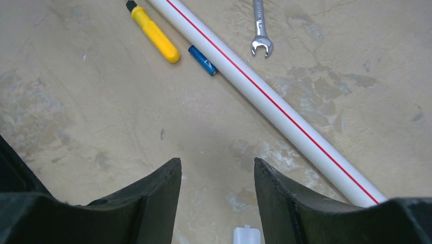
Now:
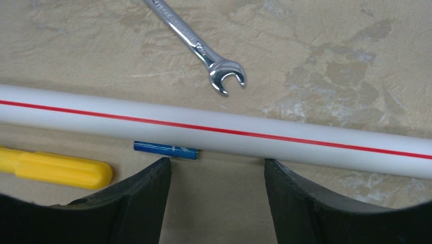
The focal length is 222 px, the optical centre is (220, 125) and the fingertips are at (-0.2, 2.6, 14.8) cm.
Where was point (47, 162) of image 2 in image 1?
[157, 31]
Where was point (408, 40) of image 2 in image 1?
[377, 98]
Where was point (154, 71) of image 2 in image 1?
[229, 20]
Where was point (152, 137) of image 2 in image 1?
[201, 47]
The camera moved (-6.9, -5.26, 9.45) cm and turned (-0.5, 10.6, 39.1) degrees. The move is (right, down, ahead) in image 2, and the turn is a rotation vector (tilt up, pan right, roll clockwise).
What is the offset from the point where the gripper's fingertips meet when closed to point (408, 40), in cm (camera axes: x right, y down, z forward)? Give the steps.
In image 1: (377, 98)
Lens distortion: small
With the camera's turn undone = (377, 98) rotated by (0.5, -10.6, -39.1) degrees = (279, 26)
Parallax in x = 279 - 408 = -129 px
Pixels from centre = 279 - 220 = 59 px
Depth = (focal length × move right - pixels from centre × move ahead) / parallax = (222 × (-6.9) - 59 × 9.45) / (-129) = (-1531.8 - 557.55) / (-129) = -2089.35 / (-129) = 16.2 cm
Right of the camera ≈ 13.9 cm
Down from the camera ≈ -6.3 cm
Offset = (right, down, depth) - fingertips = (13.9, -6.3, 16.2) - (-0.2, 2.6, 14.8) = (14.1, -8.9, 1.4) cm
Is that point where the fingertips would close? no
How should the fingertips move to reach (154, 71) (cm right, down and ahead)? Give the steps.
In image 1: (229, 20)
Lens distortion: small
With the camera's turn undone = (229, 20) rotated by (0.5, -10.6, -39.1) degrees = (118, 46)
Parallax in x = 118 - 154 = -36 px
Pixels from centre = 118 - 220 = -102 px
Depth = (focal length × move right - pixels from centre × move ahead) / parallax = (222 × (-6.9) - (-102) × 9.45) / (-36) = (-1531.8 - (-963.9)) / (-36) = -567.9 / (-36) = 15.8 cm
Right of the camera = (x - centre x) × depth / focal length = (154 - 220) × 15.8 / 222 = -4.7 cm
Down from the camera = (y - centre y) × depth / focal length = (71 - 125) × 15.8 / 222 = -3.8 cm
Offset = (right, down, depth) - fingertips = (-4.7, -3.8, 15.8) - (-0.2, 2.6, 14.8) = (-4.5, -6.4, 1.0) cm
Is that point where the fingertips would close? no
